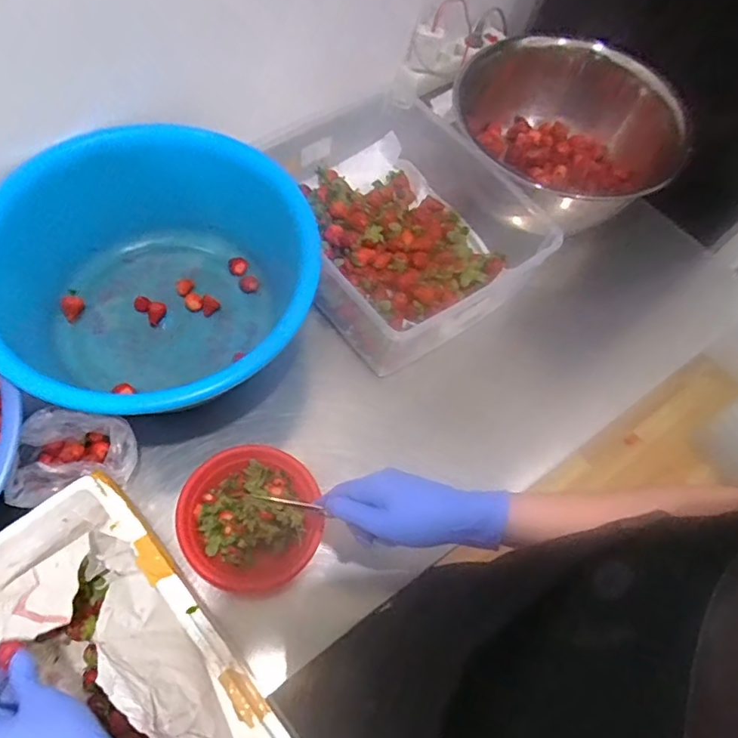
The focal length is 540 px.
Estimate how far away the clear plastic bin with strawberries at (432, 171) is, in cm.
78.0
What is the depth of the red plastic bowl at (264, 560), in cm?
62.2
